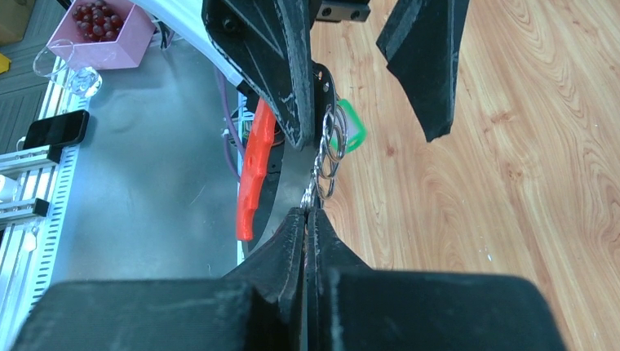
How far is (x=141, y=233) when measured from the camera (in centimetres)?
57.3

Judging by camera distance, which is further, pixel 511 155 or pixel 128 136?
pixel 128 136

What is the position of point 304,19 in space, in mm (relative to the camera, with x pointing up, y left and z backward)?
(58, 2, -130)

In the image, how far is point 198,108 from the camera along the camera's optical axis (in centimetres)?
65.2

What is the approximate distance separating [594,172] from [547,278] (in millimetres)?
159

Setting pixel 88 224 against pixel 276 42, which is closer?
pixel 276 42

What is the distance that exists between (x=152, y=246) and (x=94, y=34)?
0.483 meters

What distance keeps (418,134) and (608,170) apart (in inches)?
9.65

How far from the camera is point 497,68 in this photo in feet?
1.811

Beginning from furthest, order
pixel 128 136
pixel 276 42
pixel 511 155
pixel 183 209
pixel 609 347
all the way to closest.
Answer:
pixel 128 136 > pixel 183 209 > pixel 511 155 > pixel 609 347 > pixel 276 42

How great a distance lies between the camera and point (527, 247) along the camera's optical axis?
44.4 cm

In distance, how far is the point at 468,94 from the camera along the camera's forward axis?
0.545 metres

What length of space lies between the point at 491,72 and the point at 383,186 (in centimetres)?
25.5

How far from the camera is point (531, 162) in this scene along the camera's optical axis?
48.4 cm

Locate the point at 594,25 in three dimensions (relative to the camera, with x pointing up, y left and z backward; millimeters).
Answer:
(233, -442, -544)

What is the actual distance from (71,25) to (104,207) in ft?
1.378

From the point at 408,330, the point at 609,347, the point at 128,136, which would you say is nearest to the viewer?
the point at 408,330

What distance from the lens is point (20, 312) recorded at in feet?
1.850

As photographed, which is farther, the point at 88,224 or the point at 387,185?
the point at 88,224

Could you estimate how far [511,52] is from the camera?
558mm

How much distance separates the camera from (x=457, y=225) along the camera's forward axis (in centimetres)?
47.4

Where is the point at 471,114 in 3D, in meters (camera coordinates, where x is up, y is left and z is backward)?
(0.092, -0.246, -0.531)

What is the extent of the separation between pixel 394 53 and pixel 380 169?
13.44 inches
